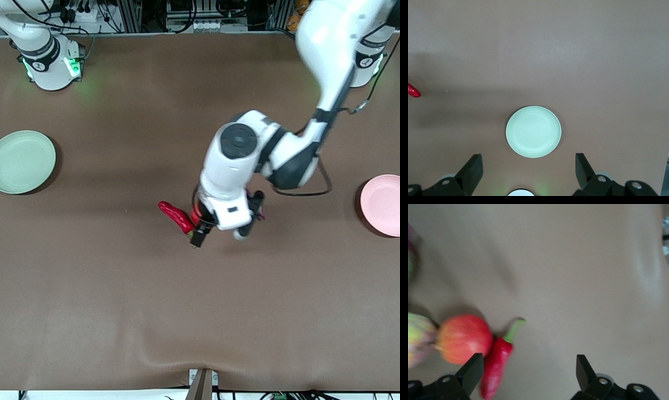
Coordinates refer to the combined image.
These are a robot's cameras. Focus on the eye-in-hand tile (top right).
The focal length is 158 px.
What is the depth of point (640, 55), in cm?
61.8
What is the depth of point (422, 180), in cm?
68.9
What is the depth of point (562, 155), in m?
0.69
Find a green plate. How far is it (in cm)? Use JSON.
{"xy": [533, 131], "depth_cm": 65.8}
